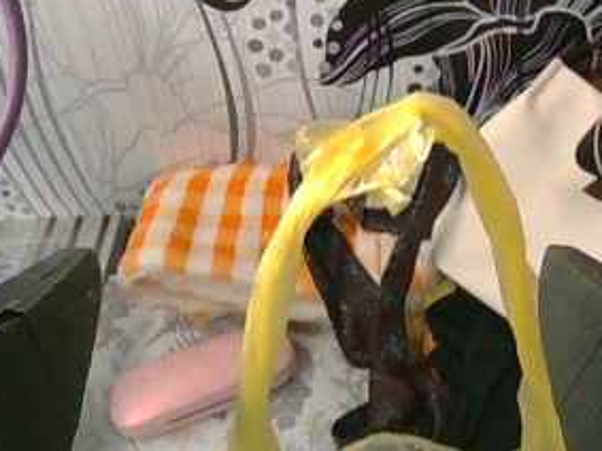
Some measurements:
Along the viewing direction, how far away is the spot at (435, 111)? 16.6 cm
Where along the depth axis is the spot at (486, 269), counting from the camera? 68.6 cm
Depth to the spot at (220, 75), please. 77.0 cm
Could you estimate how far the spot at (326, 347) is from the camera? 74.7 cm
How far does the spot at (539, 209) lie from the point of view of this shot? 68.1 cm
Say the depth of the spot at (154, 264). 73.5 cm
